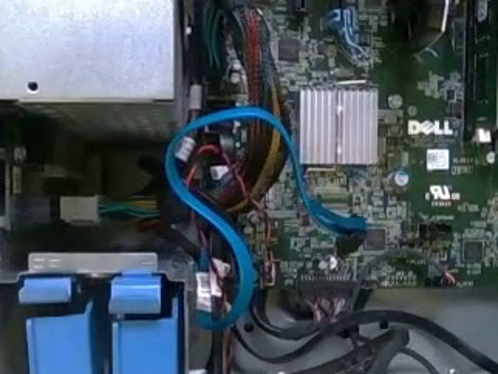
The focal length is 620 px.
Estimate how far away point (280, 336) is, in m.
0.35
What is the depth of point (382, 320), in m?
0.36
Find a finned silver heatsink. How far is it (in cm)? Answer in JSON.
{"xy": [337, 115], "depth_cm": 34.1}
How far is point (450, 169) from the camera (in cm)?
35.6
